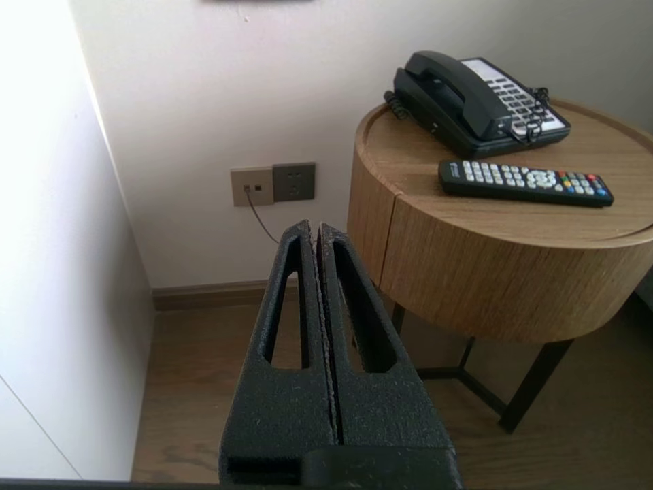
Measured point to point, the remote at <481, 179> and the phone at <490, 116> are 9.2 centimetres apart.
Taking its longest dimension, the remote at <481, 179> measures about 18.4 centimetres.
